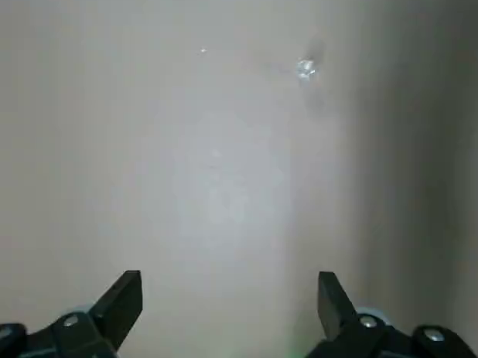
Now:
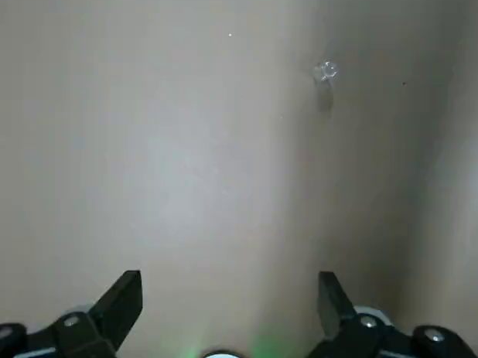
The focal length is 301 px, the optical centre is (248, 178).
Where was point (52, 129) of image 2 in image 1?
[66, 171]
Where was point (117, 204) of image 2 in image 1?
[134, 234]
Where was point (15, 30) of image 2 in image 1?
[22, 88]
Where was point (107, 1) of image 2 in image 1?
[92, 44]
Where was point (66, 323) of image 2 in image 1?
on the gripper
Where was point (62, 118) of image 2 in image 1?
[73, 160]
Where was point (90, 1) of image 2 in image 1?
[78, 46]
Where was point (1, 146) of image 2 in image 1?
[29, 193]
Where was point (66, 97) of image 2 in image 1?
[73, 139]
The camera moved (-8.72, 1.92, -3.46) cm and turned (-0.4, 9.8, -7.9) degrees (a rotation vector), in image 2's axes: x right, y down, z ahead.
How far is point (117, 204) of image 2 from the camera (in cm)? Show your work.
Match in image 1: (134, 234)
Lens distortion: small
With the camera's turn undone = (134, 234) rotated by (0.4, -9.8, 7.9) degrees = (63, 215)
Shift in x = 63 - 117 = -54 px
Pixels from centre = 63 - 248 = -185 px
Depth = (focal length · move right - pixels from centre · move ahead) / shift = (301 · (-8.72) - (-185) · (-3.46)) / (-54) = (-2624.72 - 640.1) / (-54) = -3264.82 / (-54) = 60.5 cm
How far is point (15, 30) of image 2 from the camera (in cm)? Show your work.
Match in image 1: (22, 88)
Lens distortion: small
With the camera's turn undone = (22, 88) rotated by (0.4, -9.8, 7.9) degrees = (-54, 32)
Shift in x = -54 - 15 = -69 px
Pixels from centre = -54 - 248 = -302 px
Depth = (focal length · move right - pixels from centre · move ahead) / shift = (301 · (-8.72) - (-302) · (-3.46)) / (-69) = (-2624.72 - 1044.92) / (-69) = -3669.64 / (-69) = 53.2 cm
